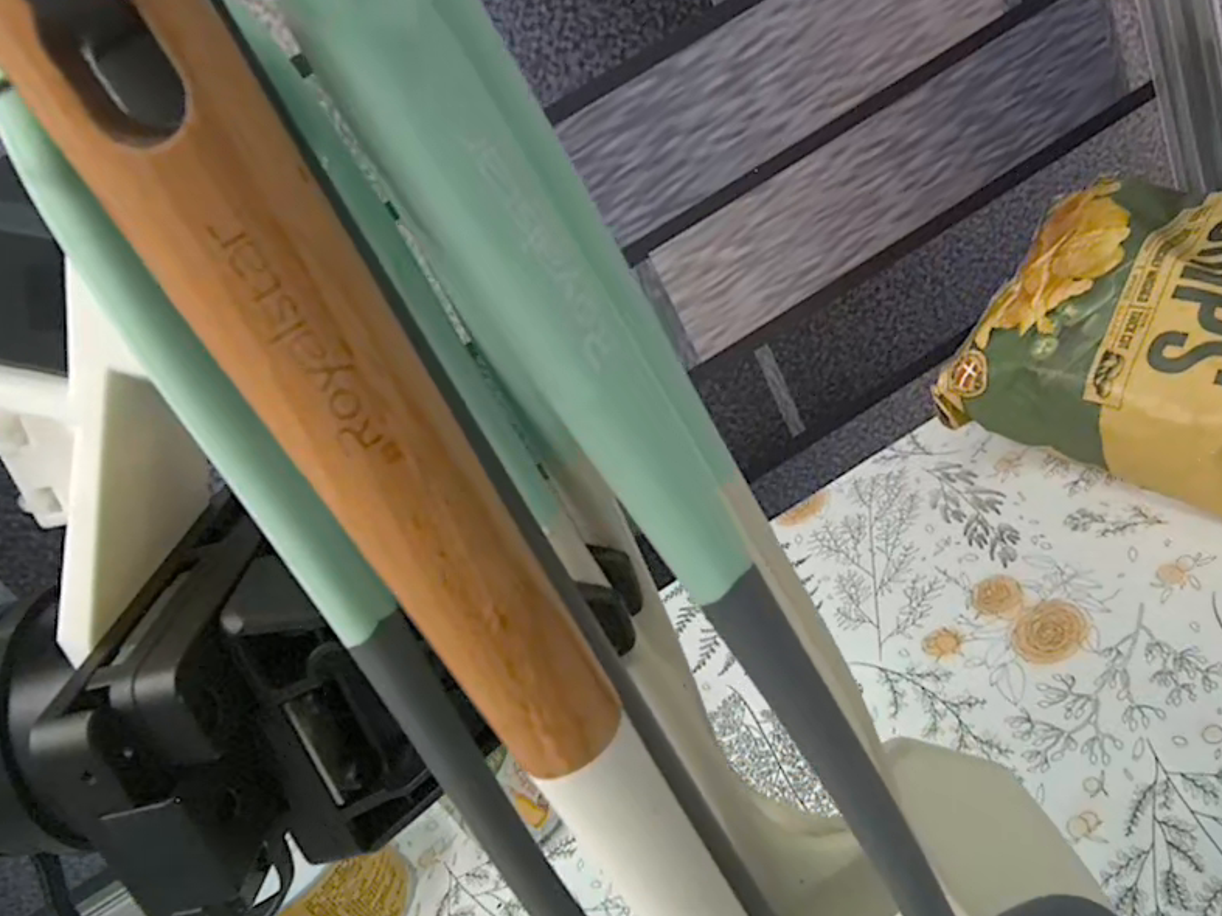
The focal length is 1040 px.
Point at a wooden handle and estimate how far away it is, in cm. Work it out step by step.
Pixel: (210, 193)
Edges: (219, 362), (360, 258)
Size in the image = √((360 - 219)² + (362 - 258)²) = 175 px
Physical size ≈ 2.0 cm
Depth = focal length × physical size / size in the image = 1040 × 2.0 / 175 = 11.9 cm
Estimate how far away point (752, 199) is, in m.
0.662
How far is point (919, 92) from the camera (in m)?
0.672
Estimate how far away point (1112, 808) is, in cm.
43.9
